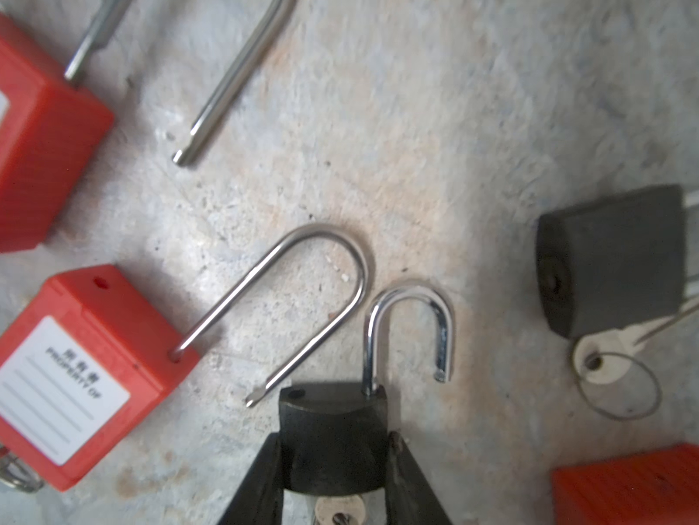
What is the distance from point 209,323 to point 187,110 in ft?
0.180

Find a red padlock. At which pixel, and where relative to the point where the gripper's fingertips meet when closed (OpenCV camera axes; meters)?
[71,377], offset (-0.062, -0.029, -0.023)

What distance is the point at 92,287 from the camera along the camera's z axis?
0.072 m

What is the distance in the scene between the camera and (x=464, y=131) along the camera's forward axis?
0.083m

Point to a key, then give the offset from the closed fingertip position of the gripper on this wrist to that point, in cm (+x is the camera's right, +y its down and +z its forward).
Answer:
(337,506), offset (0.4, 1.7, 0.0)

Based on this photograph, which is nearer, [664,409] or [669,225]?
[669,225]

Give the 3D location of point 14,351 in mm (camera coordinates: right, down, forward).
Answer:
(-84, 21, 66)

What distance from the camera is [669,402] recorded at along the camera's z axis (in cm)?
9.8

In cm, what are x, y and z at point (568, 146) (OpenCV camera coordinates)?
(5.7, -2.8, 8.5)

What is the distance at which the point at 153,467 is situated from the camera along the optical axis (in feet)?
0.313

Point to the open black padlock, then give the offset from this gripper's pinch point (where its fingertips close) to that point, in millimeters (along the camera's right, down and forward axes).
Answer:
[330, 409], offset (3, -17, -9)

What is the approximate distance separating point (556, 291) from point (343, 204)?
2.44 inches

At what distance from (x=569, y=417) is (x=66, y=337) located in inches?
5.77

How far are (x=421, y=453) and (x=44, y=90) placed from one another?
0.134 metres

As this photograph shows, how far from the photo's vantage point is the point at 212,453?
0.095 m

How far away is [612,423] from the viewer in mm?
98

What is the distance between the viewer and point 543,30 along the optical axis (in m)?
0.080

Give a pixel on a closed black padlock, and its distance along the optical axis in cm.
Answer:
(612, 258), 7.8 cm

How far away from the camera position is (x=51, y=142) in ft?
0.215
